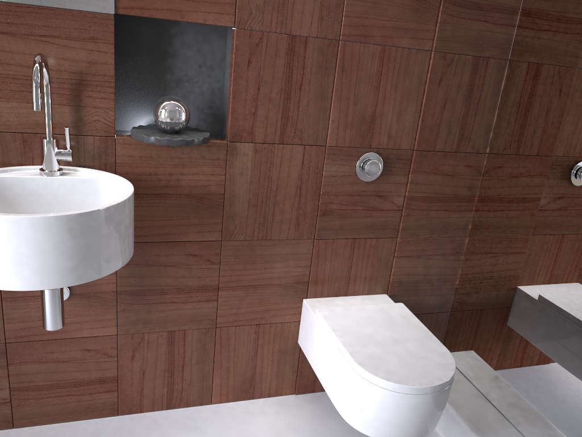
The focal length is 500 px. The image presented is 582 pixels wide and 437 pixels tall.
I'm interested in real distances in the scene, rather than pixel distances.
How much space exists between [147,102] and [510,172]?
1189 millimetres

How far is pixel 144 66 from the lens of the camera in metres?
1.47

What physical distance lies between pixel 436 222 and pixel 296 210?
535mm

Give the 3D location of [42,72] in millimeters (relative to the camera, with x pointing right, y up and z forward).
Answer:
(-606, 356, 1231)

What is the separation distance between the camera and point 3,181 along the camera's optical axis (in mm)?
1280

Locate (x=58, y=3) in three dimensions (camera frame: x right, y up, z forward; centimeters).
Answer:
(-58, 53, 125)

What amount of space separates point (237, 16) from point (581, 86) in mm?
983

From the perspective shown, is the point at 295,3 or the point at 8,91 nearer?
the point at 8,91

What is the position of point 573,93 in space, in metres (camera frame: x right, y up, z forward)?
(0.81, 0.36, 1.44)

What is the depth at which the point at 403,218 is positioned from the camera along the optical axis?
1769 millimetres

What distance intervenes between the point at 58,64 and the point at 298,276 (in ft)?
3.18

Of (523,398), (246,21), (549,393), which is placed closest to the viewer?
(246,21)

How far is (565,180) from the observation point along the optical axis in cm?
147

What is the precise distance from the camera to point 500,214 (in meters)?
1.72

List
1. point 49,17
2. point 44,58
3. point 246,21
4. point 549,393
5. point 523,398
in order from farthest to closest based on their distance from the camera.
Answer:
1. point 523,398
2. point 549,393
3. point 246,21
4. point 49,17
5. point 44,58

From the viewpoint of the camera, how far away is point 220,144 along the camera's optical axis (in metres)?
1.50

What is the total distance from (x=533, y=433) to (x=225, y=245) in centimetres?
114

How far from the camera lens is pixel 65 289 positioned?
149 cm

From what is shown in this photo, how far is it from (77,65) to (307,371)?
50.6 inches

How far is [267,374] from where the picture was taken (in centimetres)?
184

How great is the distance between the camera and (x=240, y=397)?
1.84 metres

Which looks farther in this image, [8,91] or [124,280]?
[124,280]

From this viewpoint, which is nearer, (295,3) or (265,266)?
(295,3)
